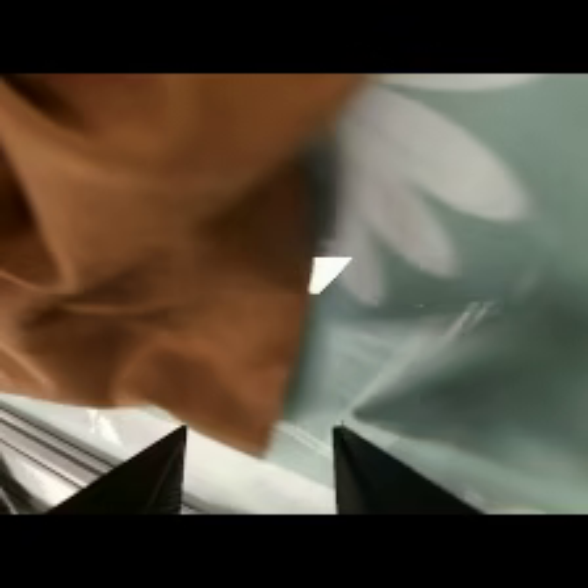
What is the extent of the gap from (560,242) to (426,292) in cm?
3.1

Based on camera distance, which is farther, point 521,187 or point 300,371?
point 300,371

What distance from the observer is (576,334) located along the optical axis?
11.4 cm

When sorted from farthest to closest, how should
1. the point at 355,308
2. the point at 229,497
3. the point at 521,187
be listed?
the point at 229,497 > the point at 355,308 > the point at 521,187

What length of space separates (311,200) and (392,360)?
0.149 feet

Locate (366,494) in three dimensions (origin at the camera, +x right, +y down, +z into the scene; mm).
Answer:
(29, 44, 158)

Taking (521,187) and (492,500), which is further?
(492,500)

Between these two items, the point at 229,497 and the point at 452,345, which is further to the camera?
the point at 229,497

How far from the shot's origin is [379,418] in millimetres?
169

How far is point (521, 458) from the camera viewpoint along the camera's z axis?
0.143 metres

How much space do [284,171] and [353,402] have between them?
0.239 feet

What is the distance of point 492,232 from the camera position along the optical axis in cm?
11.2

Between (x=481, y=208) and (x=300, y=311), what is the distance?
5.7 cm

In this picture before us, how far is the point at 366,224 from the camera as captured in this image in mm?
130

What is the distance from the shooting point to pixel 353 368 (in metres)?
0.162

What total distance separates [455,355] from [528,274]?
2.9 centimetres

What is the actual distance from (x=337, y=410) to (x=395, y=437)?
19 mm

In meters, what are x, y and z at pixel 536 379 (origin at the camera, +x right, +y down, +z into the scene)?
(0.059, 0.011, 0.126)

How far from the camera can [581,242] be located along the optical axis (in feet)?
0.339

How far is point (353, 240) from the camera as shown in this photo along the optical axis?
135 mm

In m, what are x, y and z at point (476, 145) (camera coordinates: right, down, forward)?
(0.038, -0.031, 0.105)

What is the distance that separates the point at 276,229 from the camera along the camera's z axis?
142 millimetres

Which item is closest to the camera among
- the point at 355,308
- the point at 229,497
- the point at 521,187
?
the point at 521,187
